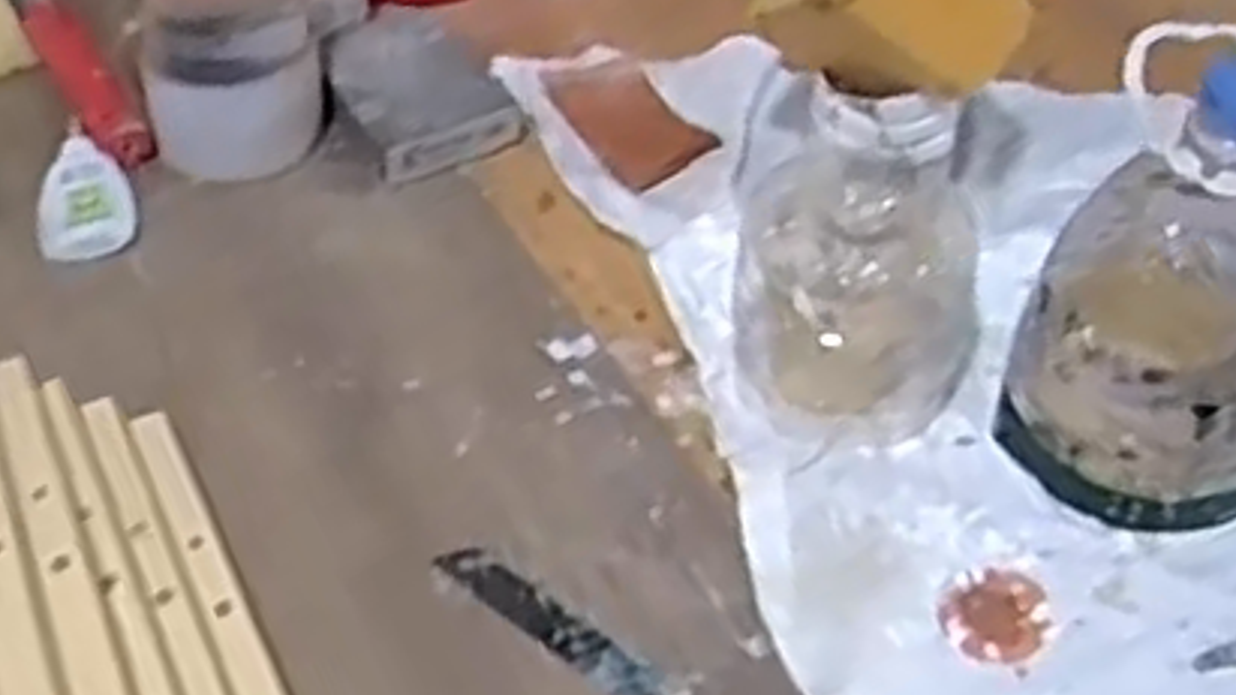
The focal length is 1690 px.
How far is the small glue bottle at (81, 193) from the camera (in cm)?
77.1
